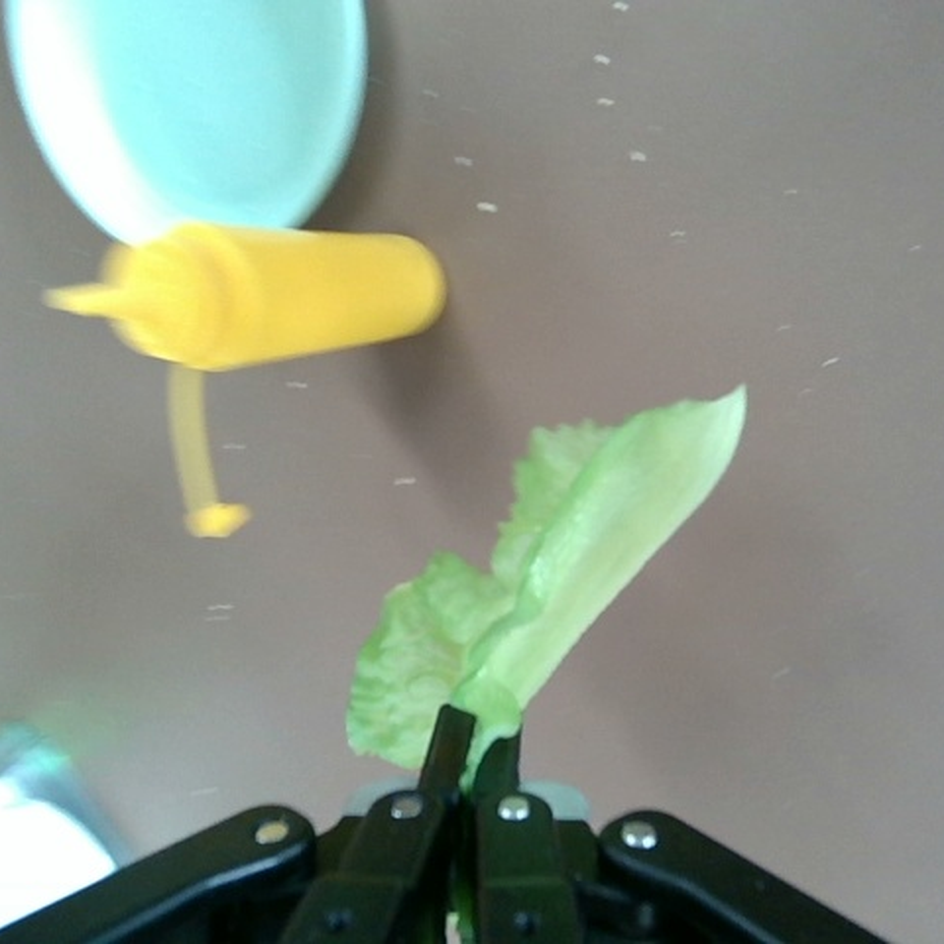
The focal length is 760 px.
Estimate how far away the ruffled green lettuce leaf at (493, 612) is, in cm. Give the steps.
Physical size ≈ 10.3 cm
Opposite edges: (378, 756), (658, 408)
Apparent size = √((658 − 378)² + (756 − 408)²) = 447 px
Depth = focal length × physical size / apparent size = 760 × 10.3 / 447 = 17.5 cm
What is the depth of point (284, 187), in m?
0.365
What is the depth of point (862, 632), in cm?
33.6
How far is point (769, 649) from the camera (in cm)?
35.3
